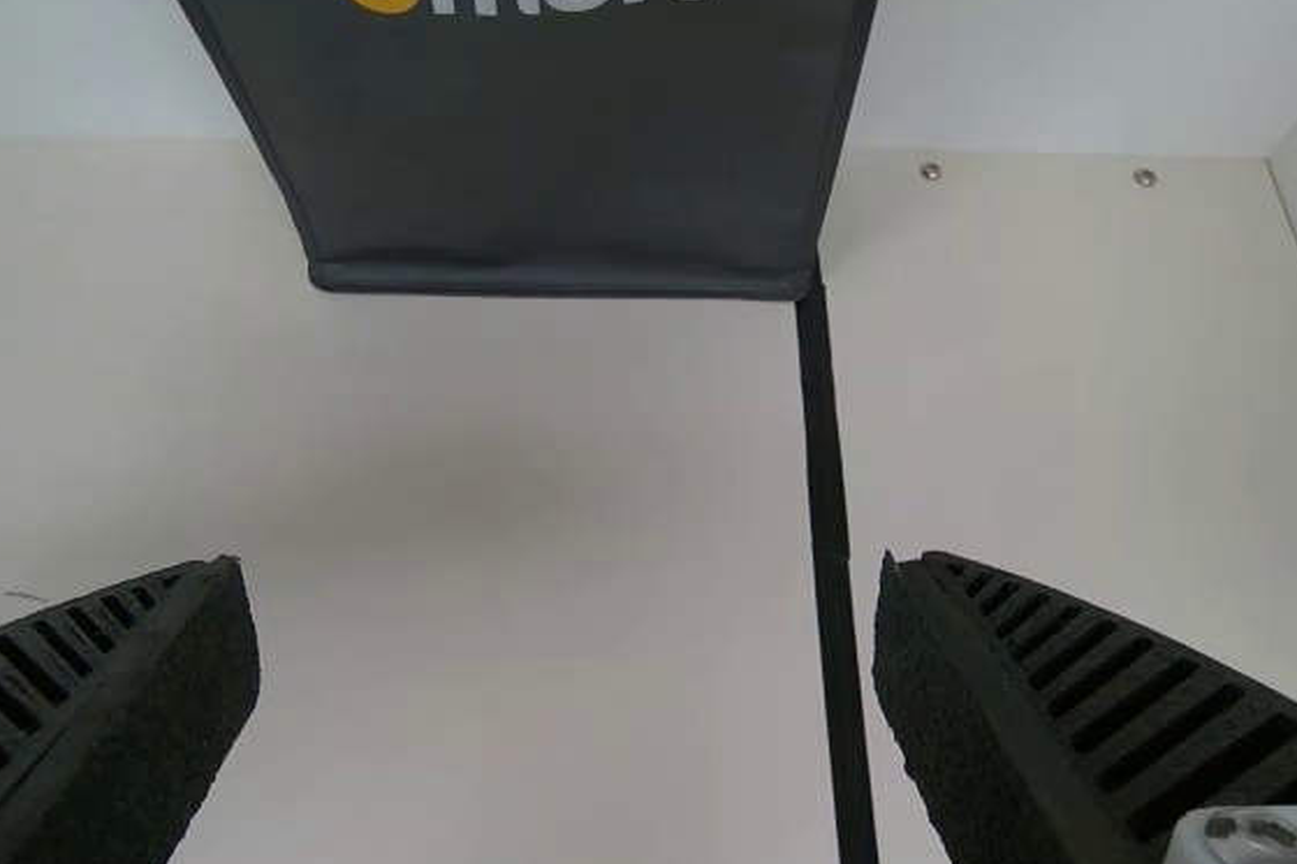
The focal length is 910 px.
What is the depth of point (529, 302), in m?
0.535
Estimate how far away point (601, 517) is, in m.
0.477
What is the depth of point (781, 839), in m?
0.410
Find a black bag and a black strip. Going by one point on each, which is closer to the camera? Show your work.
Black bag: at (503, 130), depth ≈ 43.3 cm
Black strip: at (818, 383), depth ≈ 51.4 cm
Comparison: 43.3 < 51.4
Answer: black bag
